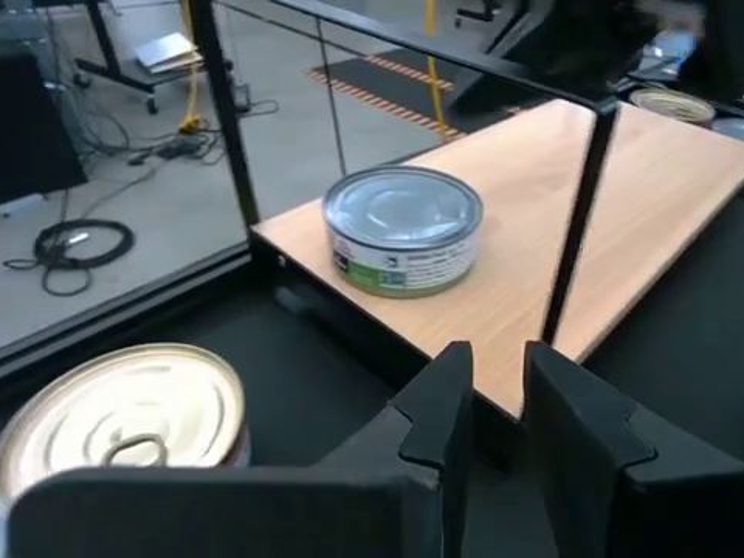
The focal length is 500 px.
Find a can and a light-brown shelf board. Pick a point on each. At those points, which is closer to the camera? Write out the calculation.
Can: at (402, 210), depth ≈ 27.1 cm
Light-brown shelf board: at (678, 171), depth ≈ 40.8 cm
Depths: 27.1 < 40.8
Closer: can
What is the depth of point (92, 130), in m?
2.257
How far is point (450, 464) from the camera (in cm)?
6.7
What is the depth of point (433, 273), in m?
0.260
